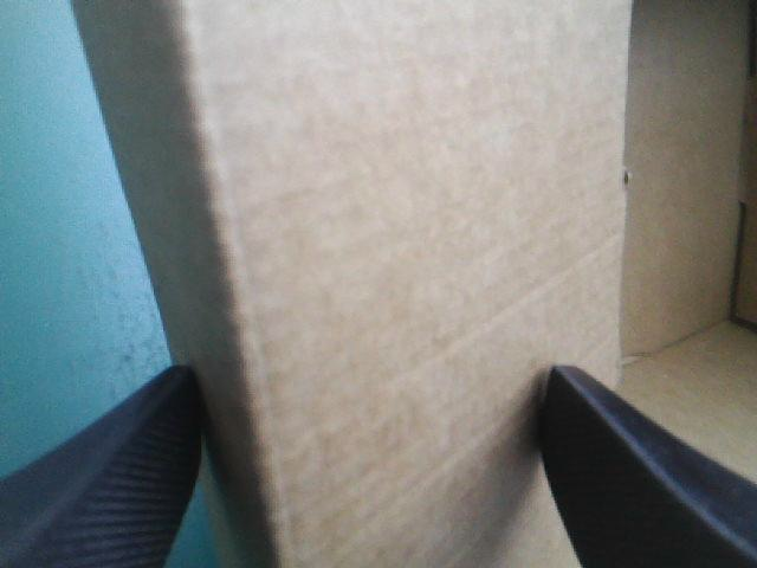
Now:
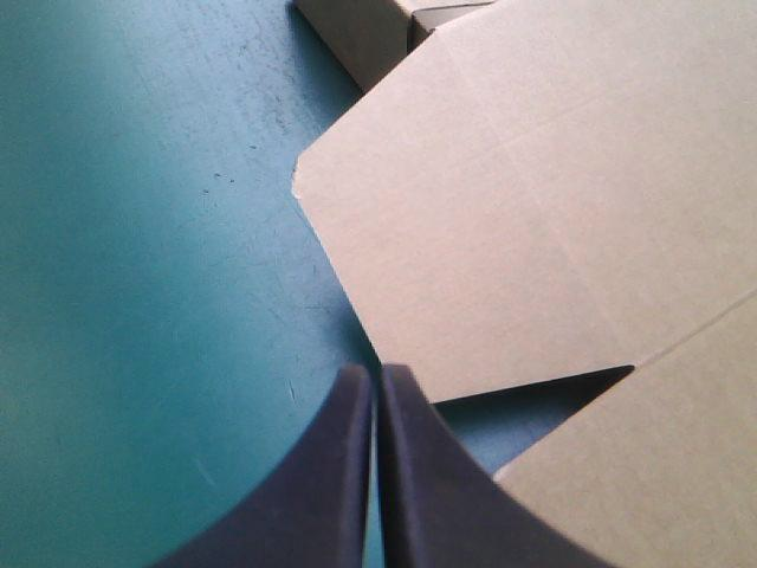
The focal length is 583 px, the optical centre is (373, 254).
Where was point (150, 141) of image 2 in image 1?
out of view
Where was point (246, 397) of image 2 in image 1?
out of view
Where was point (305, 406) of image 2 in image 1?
out of view
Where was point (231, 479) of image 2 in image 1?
out of view
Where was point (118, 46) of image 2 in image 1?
out of view
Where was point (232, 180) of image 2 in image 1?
out of view
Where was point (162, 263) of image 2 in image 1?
out of view
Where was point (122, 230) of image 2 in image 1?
out of view
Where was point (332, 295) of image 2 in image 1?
out of view
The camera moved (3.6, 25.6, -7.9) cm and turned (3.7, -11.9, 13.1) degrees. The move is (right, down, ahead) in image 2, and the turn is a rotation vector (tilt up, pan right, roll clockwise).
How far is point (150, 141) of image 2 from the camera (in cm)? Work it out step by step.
Match in image 1: out of view, so can't triangulate
Depth ≈ 38.9 cm
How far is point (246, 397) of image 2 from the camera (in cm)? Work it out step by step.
Match in image 1: out of view, so can't triangulate
Depth ≈ 30.0 cm
